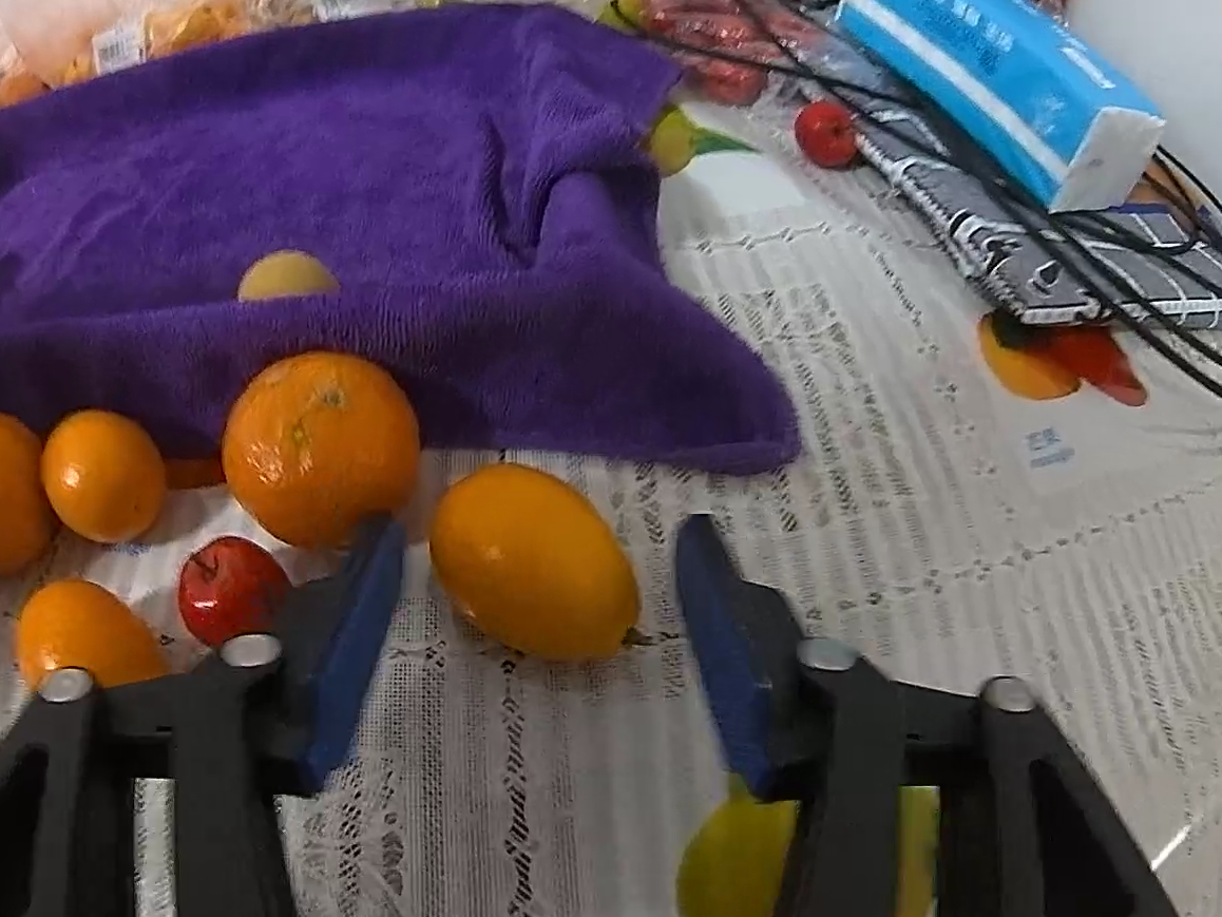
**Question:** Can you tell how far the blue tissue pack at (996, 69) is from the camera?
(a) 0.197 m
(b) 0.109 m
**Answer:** (a)

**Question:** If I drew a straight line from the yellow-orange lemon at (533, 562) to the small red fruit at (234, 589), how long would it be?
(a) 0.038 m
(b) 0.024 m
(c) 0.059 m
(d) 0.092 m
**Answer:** (c)

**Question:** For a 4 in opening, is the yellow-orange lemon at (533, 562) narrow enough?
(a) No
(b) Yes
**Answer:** (b)

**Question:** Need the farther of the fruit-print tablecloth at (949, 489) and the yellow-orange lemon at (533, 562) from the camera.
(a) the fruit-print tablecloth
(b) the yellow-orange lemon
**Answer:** (a)

